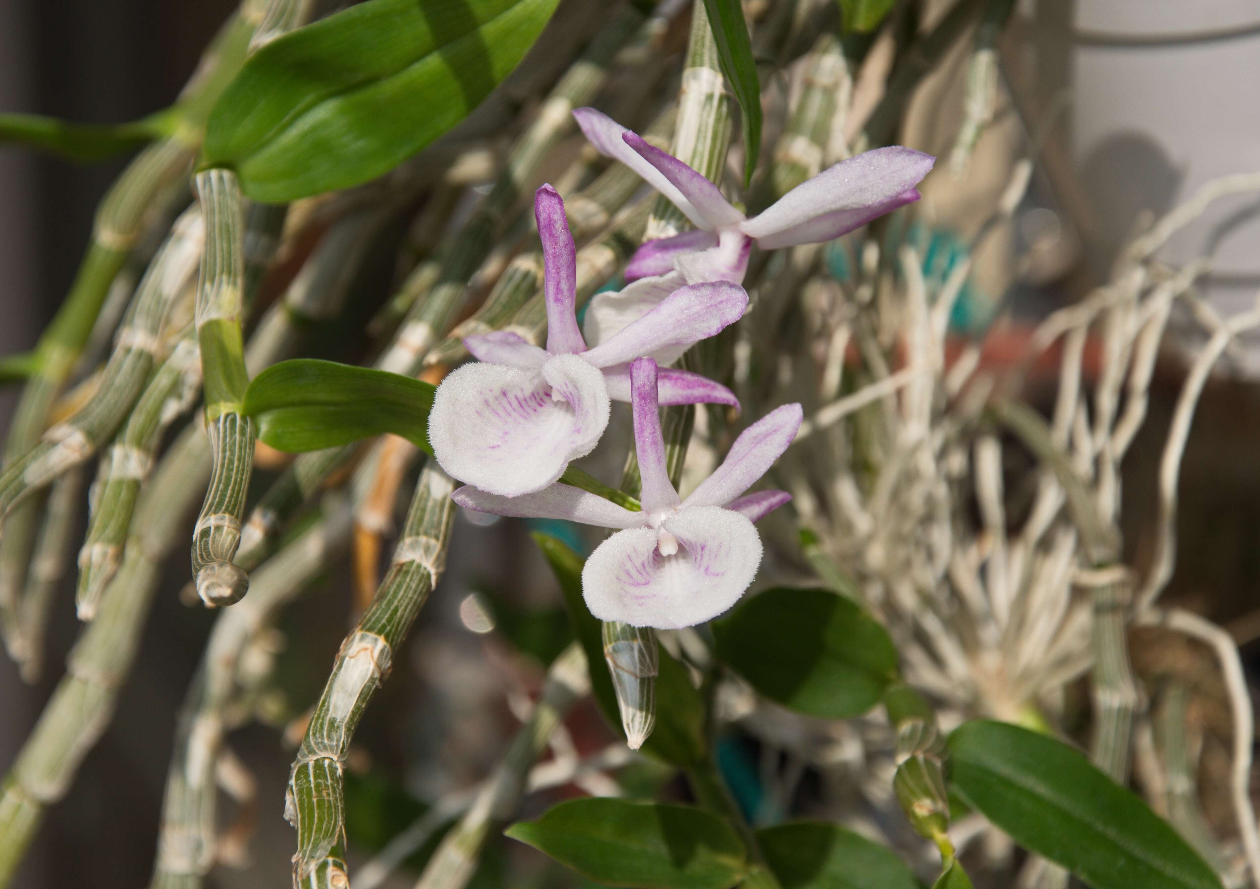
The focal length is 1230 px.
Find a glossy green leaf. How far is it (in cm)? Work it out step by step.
Position in the image: (669, 678)
Edges: (533, 534), (699, 761)
Span in pixels = sqrt((699 - 533)^2 + (761 - 534)^2) = 281 px
Actual span ≈ 5.3 cm
Distance from the camera = focal length * actual span / span in pixels = 1230 * 5.3 / 281 = 23.2 cm
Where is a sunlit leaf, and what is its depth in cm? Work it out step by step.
Position in the image: (335, 406)
Edges: (245, 403), (431, 406)
Span in pixels = sqrt((431 - 245)^2 + (406 - 403)^2) = 186 px
Actual span ≈ 2.8 cm
Distance from the camera = focal length * actual span / span in pixels = 1230 * 2.8 / 186 = 18.5 cm
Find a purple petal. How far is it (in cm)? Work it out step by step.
Position in the image: (846, 188)
Edges: (742, 228), (934, 157)
Span in pixels = sqrt((934 - 742)^2 + (228 - 157)^2) = 205 px
Actual span ≈ 3.0 cm
Distance from the camera = focal length * actual span / span in pixels = 1230 * 3.0 / 205 = 18.0 cm
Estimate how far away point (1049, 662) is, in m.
0.32
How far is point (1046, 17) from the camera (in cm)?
30.0
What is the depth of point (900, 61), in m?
0.28
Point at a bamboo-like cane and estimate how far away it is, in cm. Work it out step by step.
Position in the image: (364, 682)
Edges: (296, 883), (440, 471)
Span in pixels = sqrt((440 - 296)^2 + (883 - 471)^2) = 436 px
Actual span ≈ 6.2 cm
Distance from the camera = focal length * actual span / span in pixels = 1230 * 6.2 / 436 = 17.5 cm
